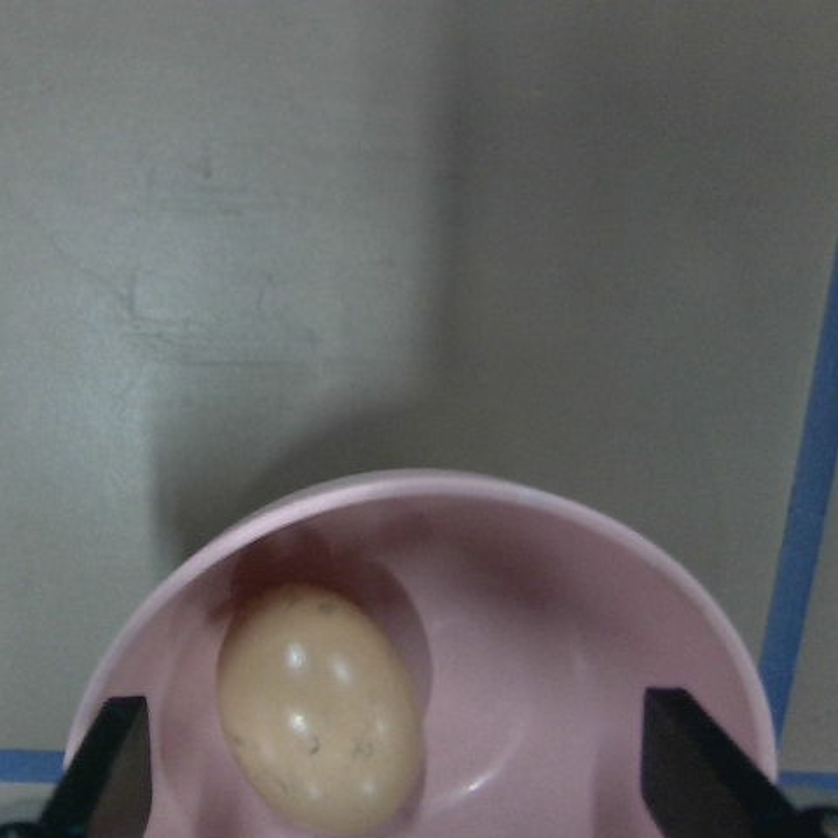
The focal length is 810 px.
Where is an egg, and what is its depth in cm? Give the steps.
Position in the image: (315, 690)
Endpoints: (234, 756), (403, 664)
Apparent span = √((403 - 234)² + (756 - 664)²) = 192 px
True span ≈ 4.1 cm
Depth = focal length × true span / apparent span = 810 × 4.1 / 192 = 17.3 cm
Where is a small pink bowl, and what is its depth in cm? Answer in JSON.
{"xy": [533, 615], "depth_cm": 19.1}
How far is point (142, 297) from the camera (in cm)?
18.5
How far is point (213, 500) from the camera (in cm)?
19.6
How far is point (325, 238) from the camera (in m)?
0.182
